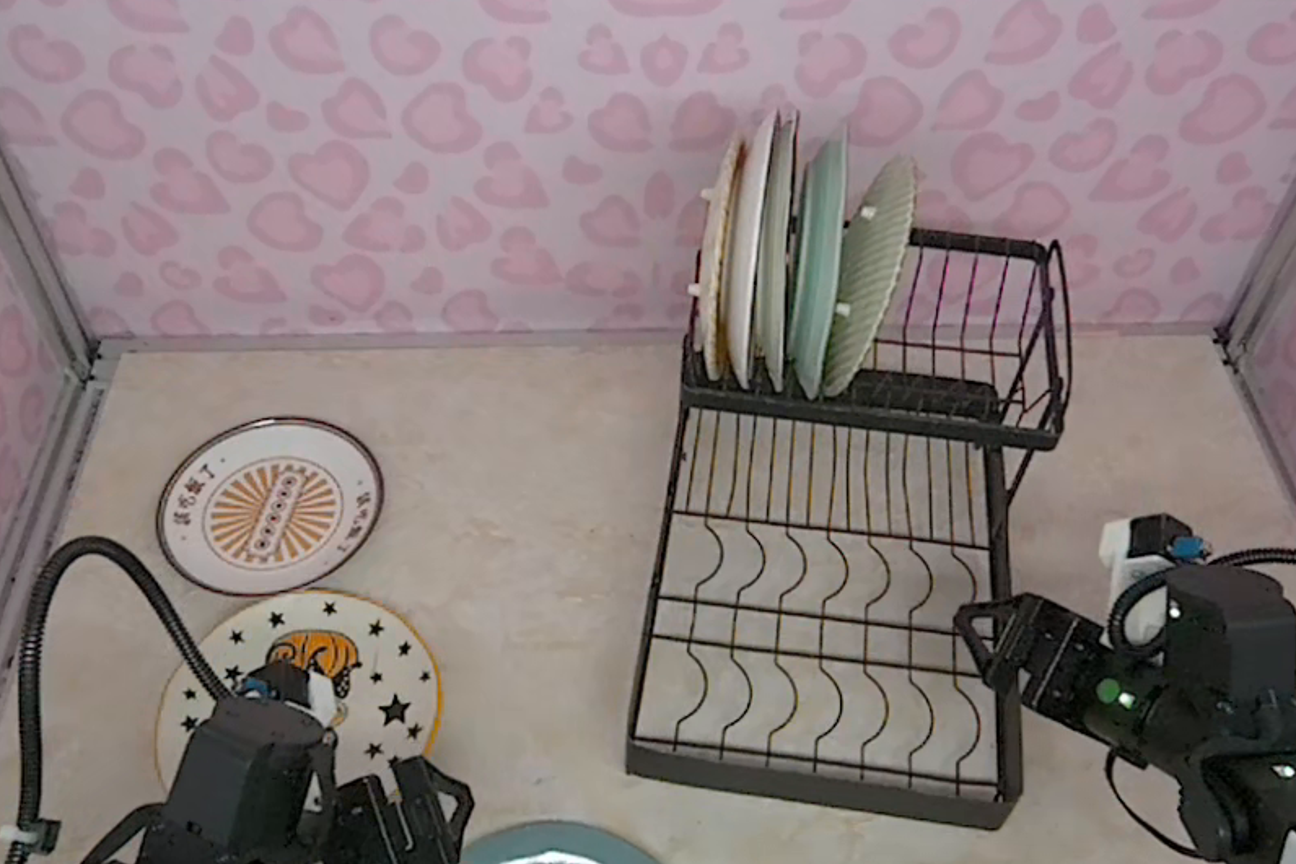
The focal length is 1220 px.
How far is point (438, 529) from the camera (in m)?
1.082
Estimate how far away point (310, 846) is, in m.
0.652
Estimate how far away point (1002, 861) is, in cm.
89.0
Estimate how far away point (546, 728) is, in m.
0.964
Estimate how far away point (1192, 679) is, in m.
0.666
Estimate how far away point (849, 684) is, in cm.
96.0
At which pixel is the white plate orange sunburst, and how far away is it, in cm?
(254, 505), 109.4 cm
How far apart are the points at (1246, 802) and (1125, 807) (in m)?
0.118
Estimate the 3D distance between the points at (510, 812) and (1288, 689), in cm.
53.1
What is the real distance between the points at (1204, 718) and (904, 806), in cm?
27.3
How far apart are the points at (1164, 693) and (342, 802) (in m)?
0.476
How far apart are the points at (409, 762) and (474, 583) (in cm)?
35.5
